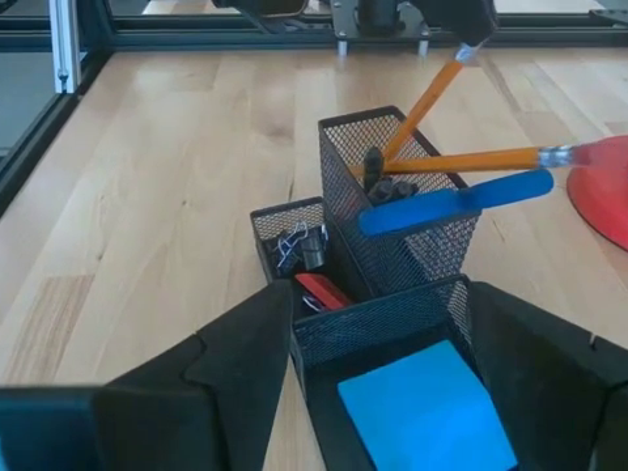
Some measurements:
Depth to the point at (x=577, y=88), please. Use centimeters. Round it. 50 centimeters
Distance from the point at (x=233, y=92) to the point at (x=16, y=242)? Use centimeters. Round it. 27 centimeters
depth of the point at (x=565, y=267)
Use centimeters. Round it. 31 centimeters
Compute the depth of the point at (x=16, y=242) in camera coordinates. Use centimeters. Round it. 34 centimeters
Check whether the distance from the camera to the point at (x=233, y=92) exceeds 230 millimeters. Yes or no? Yes
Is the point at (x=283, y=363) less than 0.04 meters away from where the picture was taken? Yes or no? No
